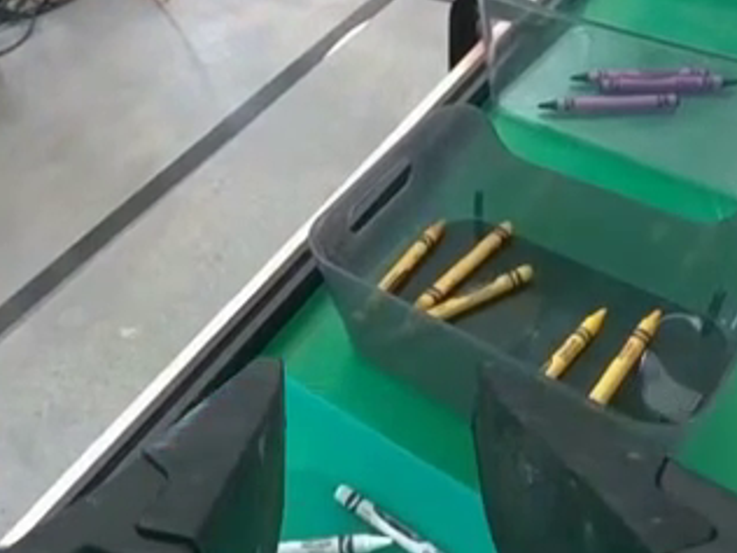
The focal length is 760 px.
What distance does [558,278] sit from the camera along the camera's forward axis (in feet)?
1.445

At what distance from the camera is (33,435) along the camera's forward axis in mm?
1420

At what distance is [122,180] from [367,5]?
0.951 m

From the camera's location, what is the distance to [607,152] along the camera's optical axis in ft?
1.666

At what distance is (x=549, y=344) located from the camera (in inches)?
16.19

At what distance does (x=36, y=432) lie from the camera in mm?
1424

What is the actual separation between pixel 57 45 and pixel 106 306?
1.227m

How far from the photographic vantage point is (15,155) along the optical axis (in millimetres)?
2045

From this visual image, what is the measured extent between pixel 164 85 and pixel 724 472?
2.071 m

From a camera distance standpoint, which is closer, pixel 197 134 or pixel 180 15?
pixel 197 134

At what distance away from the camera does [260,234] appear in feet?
5.606

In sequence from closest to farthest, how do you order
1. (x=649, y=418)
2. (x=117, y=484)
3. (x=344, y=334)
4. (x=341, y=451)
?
1. (x=117, y=484)
2. (x=341, y=451)
3. (x=649, y=418)
4. (x=344, y=334)

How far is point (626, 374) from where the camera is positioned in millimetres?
391

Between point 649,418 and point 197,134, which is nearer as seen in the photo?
point 649,418

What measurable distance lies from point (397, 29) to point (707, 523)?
7.418 ft

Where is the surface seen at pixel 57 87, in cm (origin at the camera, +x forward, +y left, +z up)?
(224.7, 96.2, 58.3)

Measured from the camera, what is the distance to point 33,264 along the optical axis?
1.740 metres

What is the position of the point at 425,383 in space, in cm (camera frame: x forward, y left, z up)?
(38.9, -2.8, -5.4)

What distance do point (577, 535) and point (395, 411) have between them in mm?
326

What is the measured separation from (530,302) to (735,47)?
29.4cm

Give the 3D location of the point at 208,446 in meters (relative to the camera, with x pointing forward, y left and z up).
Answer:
(0.075, 0.016, -0.017)

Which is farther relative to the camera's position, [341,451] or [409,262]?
[409,262]

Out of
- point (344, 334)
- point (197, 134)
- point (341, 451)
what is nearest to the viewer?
point (341, 451)
